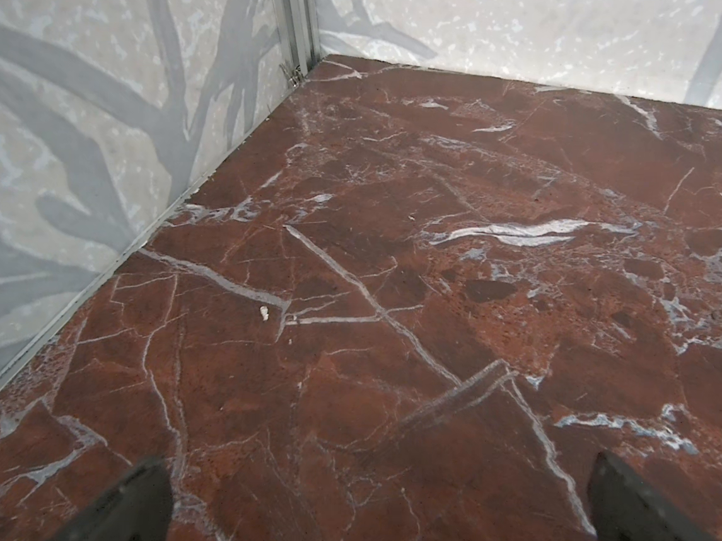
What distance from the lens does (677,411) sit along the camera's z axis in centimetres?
18.4

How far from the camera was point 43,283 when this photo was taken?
0.286 metres

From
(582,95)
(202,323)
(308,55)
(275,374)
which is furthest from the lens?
(308,55)

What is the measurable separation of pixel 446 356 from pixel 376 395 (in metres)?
0.039

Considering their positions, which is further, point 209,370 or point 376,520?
point 209,370

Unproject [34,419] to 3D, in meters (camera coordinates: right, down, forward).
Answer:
(-0.146, 0.062, 0.203)

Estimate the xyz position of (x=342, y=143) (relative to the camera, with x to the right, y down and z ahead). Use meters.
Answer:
(-0.014, -0.093, 0.325)

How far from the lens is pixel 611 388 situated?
19.2cm

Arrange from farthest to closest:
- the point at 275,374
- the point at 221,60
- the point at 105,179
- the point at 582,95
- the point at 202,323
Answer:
the point at 221,60 → the point at 582,95 → the point at 105,179 → the point at 202,323 → the point at 275,374

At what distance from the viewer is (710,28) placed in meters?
0.323

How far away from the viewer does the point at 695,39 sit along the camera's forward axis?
1.090 ft

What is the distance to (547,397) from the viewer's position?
19.2cm

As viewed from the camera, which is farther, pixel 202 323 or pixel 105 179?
pixel 105 179

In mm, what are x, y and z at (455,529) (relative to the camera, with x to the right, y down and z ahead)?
(36, 90, 164)

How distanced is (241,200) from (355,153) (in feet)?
0.293

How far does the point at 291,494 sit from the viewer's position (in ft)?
0.578

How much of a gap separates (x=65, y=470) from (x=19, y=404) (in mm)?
45

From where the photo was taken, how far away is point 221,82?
38.5 cm

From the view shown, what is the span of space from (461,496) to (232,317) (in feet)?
0.446

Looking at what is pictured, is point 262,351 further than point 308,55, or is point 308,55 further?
point 308,55

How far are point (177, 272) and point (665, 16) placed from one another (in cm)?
42.0

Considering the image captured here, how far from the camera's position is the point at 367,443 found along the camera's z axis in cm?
18.6

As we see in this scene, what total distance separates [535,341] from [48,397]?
0.764 ft
